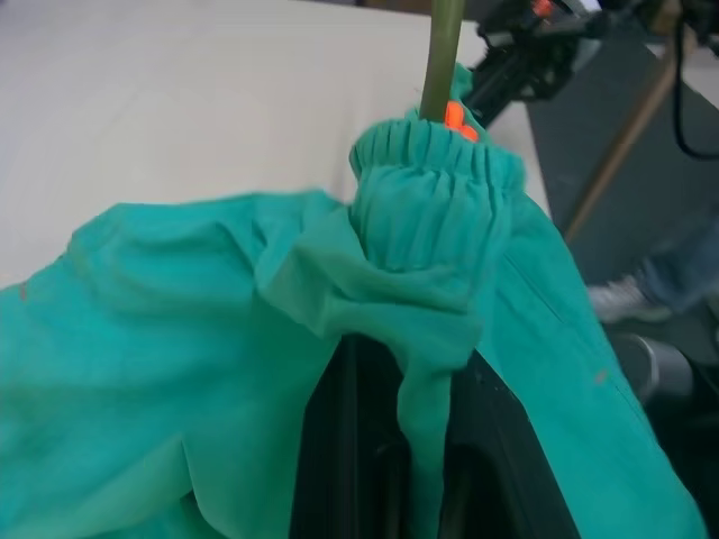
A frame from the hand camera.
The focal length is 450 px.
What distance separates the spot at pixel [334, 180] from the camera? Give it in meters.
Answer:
About 0.36 meters from the camera.
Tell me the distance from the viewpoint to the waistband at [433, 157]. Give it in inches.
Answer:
Estimated at 3 inches.
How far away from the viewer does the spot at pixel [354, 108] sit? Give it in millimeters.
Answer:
I'd estimate 436 millimeters.
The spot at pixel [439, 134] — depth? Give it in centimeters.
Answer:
8 centimeters from the camera.
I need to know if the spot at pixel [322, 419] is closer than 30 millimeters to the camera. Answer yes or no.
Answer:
No.
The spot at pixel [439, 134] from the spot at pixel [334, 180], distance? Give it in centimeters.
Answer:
Approximately 28 centimeters.
